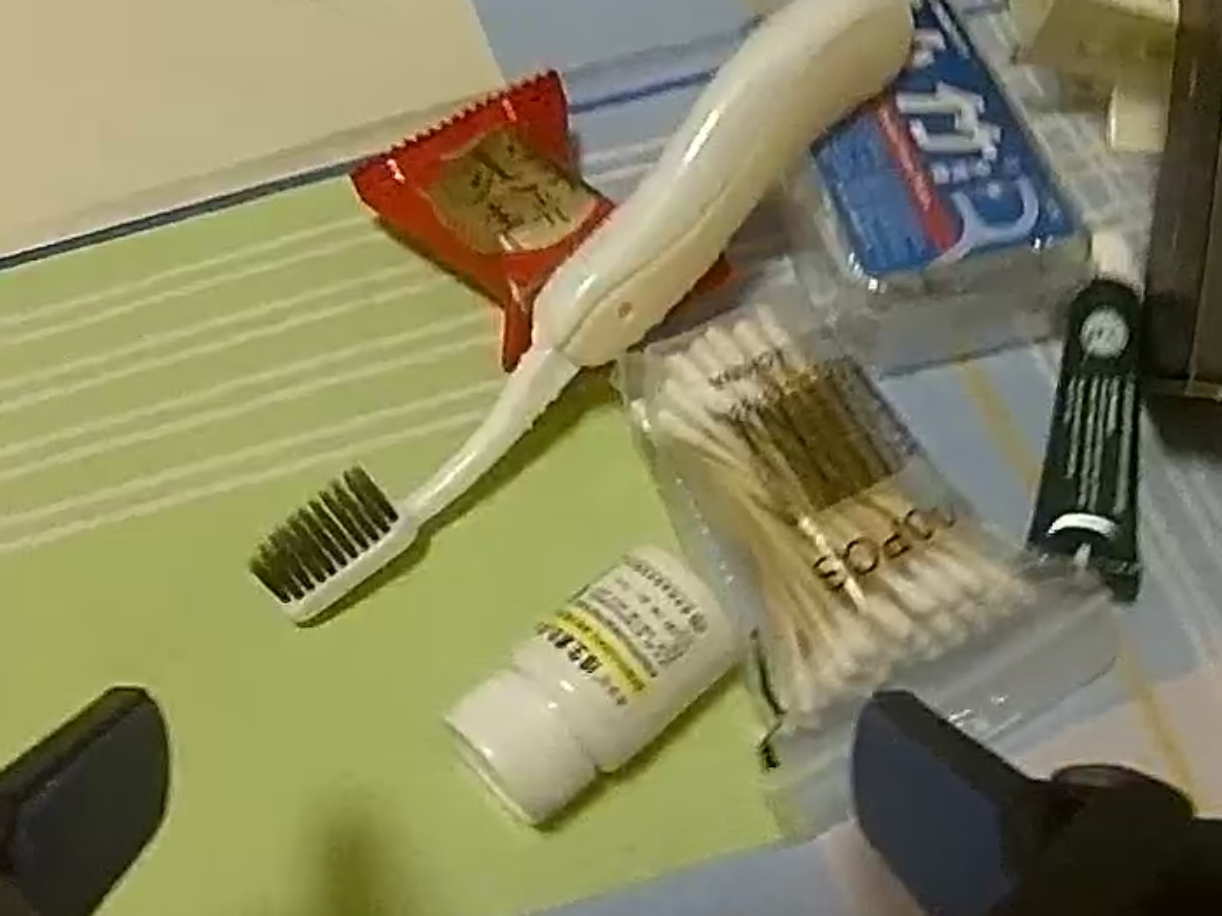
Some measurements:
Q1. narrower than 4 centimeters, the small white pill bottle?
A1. yes

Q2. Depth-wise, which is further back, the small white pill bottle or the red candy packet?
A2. the red candy packet

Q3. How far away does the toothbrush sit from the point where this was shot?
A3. 25.0 centimeters

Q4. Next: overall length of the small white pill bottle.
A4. 4.9 centimeters

